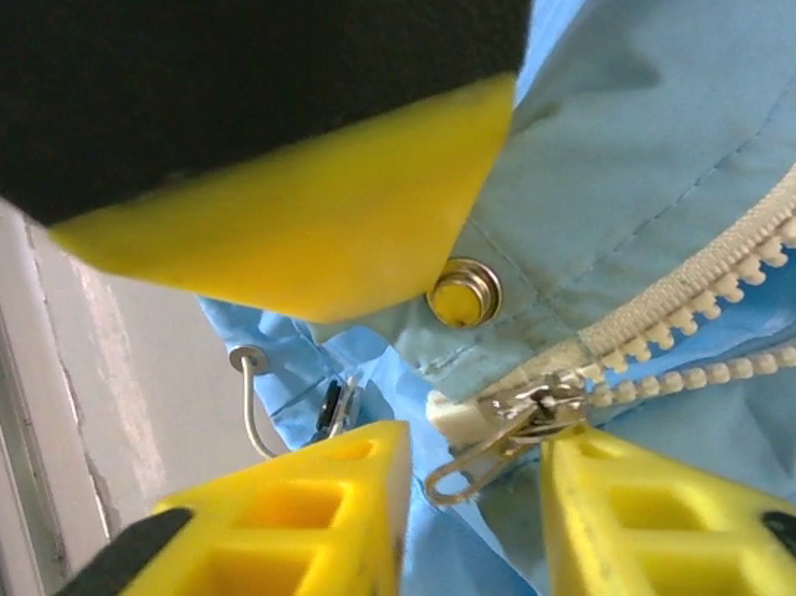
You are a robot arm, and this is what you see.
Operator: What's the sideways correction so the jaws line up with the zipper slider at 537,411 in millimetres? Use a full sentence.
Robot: For the fingers to line up with the zipper slider at 537,411, the hand should shift 9 millimetres to the right.
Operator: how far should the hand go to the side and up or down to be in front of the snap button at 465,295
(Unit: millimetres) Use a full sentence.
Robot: To aim the arm at the snap button at 465,295, jog it 2 millimetres to the left and 33 millimetres up.
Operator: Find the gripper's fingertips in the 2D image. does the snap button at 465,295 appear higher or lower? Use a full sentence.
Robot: The snap button at 465,295 is higher in the 2D image.
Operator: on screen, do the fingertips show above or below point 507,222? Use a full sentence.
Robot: In the image, the fingertips are below point 507,222.
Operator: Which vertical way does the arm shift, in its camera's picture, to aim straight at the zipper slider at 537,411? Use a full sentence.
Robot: In the wrist camera frame, the gripper points at the zipper slider at 537,411 by going up.
